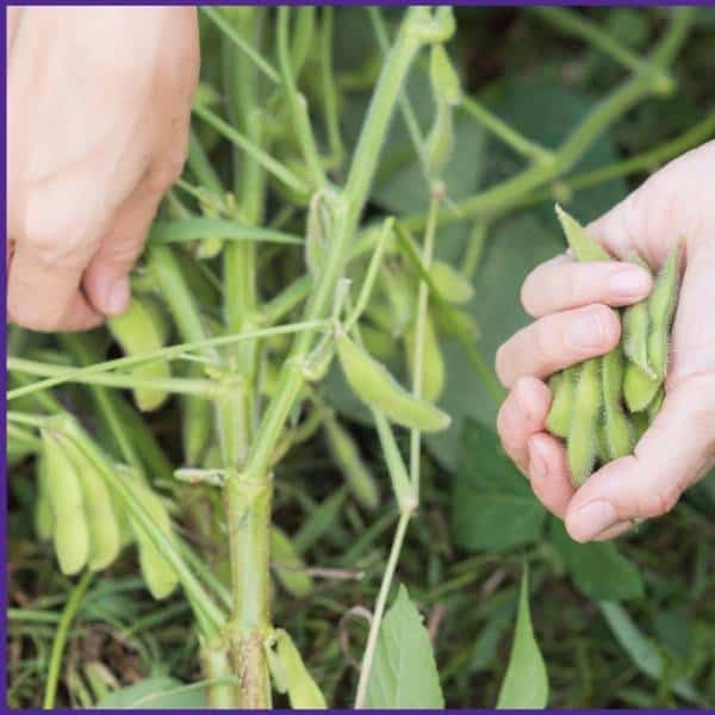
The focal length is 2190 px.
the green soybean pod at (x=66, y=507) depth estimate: 76.5 cm.
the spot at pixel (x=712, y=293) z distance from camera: 70.9 cm.
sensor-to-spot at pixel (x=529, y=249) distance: 95.0 cm.
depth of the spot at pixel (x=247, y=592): 75.5 cm.
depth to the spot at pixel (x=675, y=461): 69.7 cm.
